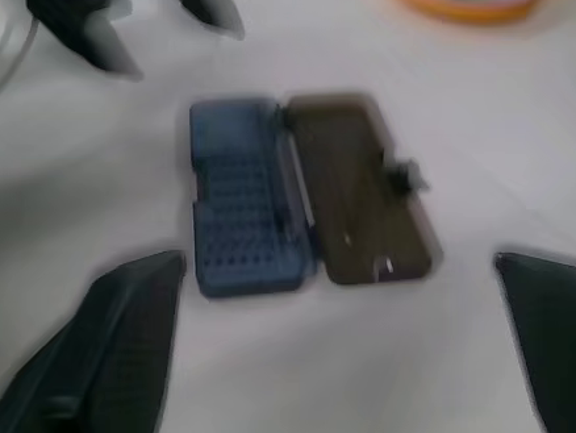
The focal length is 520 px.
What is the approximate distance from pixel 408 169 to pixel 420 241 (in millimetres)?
69

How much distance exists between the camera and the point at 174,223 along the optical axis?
1.190ft

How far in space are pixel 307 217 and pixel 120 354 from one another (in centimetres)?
29.9

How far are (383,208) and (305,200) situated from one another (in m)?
0.055

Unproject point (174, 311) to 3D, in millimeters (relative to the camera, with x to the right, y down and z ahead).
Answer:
(-21, 17, 94)

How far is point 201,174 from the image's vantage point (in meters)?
0.378

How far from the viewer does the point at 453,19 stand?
0.581 m

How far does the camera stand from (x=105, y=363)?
0.062 m

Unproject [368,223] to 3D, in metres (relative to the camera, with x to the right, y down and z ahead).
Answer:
(0.056, 0.005, 0.363)

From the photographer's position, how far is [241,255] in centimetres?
33.2

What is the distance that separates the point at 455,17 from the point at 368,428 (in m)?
0.473

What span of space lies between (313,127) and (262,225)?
120 millimetres

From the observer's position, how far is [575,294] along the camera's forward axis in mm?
76

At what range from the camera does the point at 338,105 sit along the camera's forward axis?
45.7cm

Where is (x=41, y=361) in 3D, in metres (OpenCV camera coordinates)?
(-0.030, 0.018, 0.061)

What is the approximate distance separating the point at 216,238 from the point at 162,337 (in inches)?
10.18

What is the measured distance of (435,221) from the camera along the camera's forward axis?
14.82 inches

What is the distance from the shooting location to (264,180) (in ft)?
1.242
